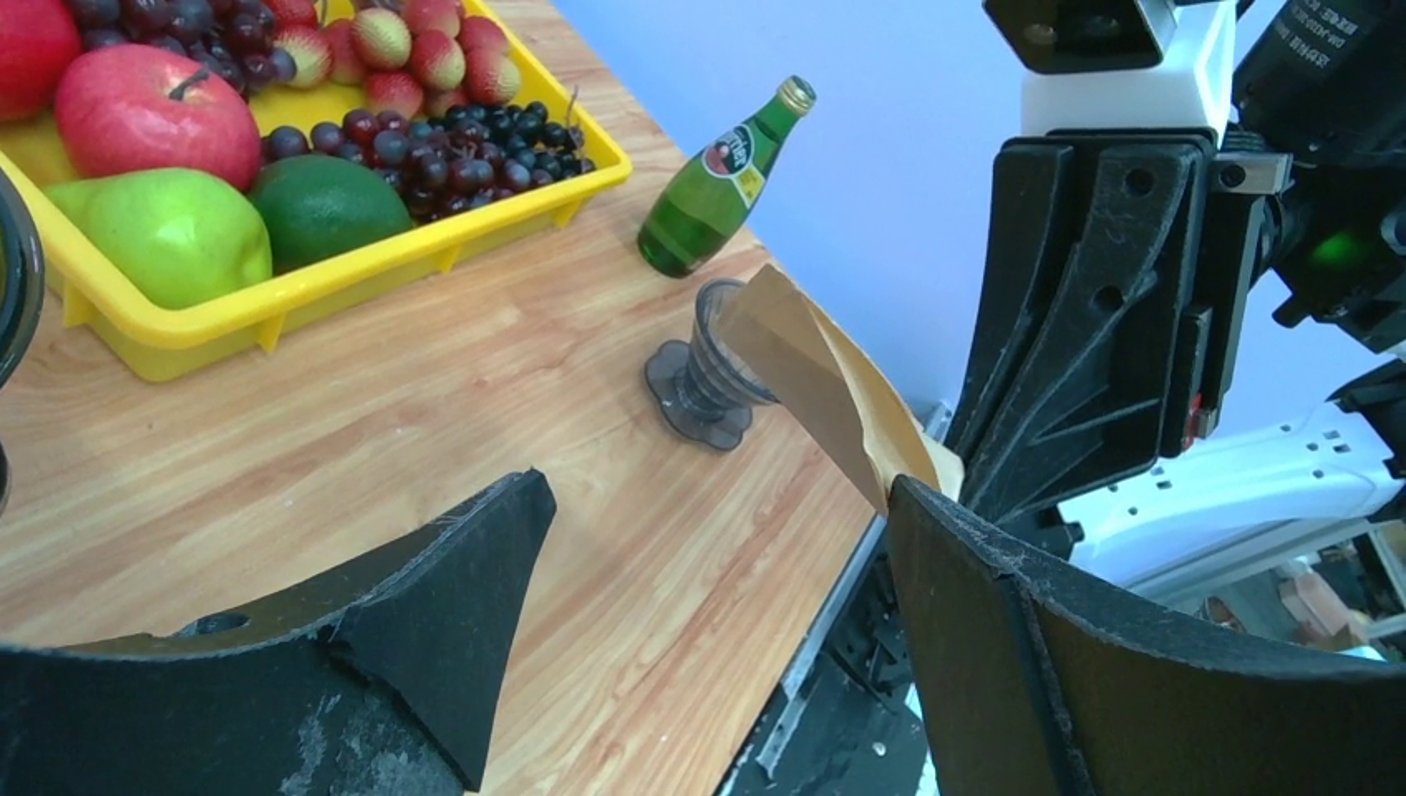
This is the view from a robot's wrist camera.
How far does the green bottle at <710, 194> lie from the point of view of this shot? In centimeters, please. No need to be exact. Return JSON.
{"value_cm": 56}
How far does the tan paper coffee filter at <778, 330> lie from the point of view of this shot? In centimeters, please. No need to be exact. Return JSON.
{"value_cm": 20}
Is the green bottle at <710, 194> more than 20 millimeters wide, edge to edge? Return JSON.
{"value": true}
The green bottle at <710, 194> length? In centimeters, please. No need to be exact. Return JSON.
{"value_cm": 19}
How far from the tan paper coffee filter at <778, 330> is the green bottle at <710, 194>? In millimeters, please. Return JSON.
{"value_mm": 388}
